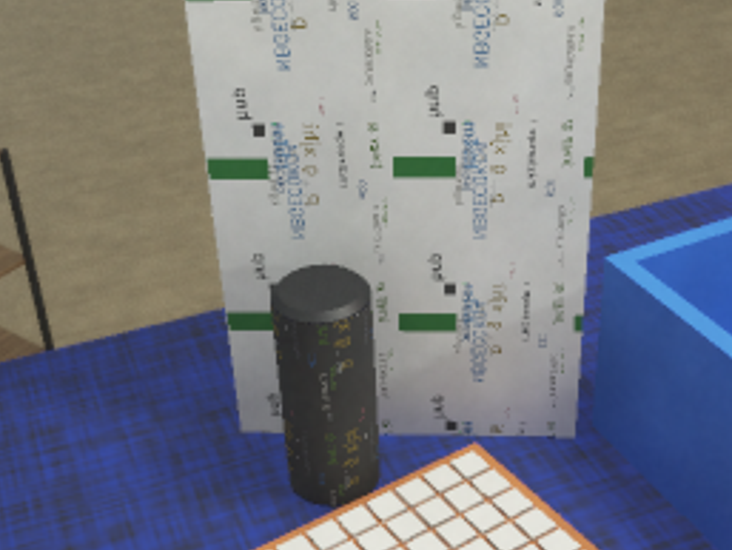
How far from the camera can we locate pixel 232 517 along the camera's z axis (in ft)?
2.21

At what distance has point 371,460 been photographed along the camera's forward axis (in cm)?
66.8

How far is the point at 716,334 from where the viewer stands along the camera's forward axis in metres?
0.60

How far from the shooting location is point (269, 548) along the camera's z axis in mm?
632

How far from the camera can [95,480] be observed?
27.71 inches
